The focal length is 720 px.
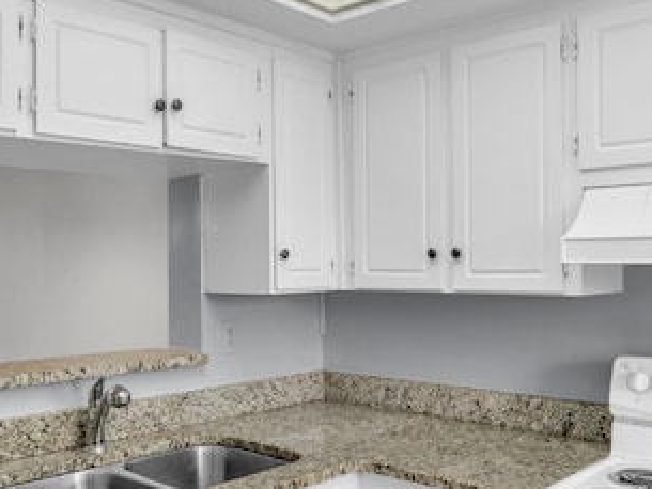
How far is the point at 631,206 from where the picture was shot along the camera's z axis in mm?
1934

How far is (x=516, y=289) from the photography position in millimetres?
2140

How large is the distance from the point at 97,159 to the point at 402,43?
3.45 feet

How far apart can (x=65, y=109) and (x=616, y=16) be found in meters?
1.44

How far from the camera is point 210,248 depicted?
8.02 ft

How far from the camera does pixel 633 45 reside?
6.57ft

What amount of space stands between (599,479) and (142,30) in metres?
1.65

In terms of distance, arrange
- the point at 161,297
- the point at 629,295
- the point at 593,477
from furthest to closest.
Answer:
the point at 161,297
the point at 629,295
the point at 593,477

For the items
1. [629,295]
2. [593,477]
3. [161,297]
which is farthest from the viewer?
[161,297]

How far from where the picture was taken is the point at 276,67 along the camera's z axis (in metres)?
2.34

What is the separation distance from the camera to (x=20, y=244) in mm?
4076

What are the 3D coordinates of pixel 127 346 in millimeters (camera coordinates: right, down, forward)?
(-1059, 545, 3700)

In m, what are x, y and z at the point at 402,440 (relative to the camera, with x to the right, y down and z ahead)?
(0.23, 0.60, 2.21)

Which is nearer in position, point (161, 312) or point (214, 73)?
point (214, 73)

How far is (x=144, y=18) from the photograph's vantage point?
1.94 meters

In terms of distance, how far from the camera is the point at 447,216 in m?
2.29

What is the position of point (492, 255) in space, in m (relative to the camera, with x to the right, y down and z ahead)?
(0.48, 0.04, 2.19)

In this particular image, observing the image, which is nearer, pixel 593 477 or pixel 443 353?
pixel 593 477

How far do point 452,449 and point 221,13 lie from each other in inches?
56.3

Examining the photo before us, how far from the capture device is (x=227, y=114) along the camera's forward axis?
2159 mm

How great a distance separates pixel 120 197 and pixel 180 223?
128 centimetres

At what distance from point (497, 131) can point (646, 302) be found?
0.65 m
